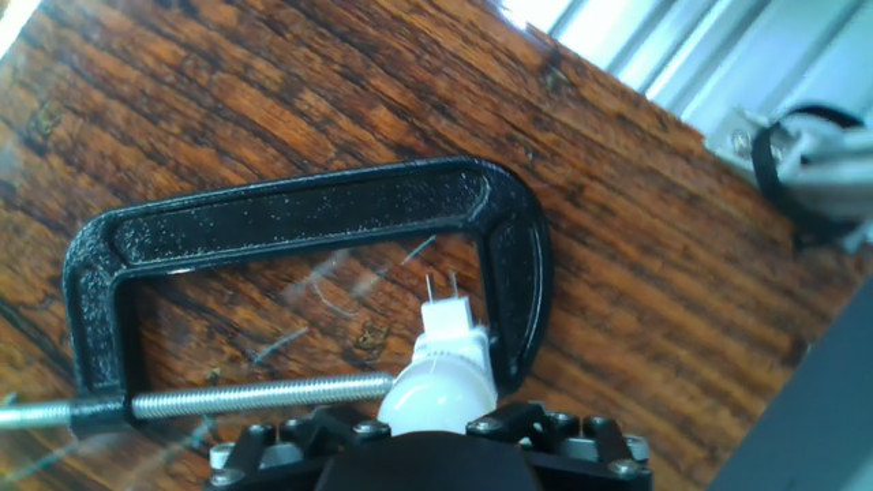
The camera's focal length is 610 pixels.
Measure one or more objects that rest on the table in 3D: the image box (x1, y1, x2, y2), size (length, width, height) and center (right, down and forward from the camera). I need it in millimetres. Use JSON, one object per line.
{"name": "black metal C-clamp", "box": [63, 157, 554, 428], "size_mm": [287, 129, 28], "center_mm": [-79, 26, 359]}

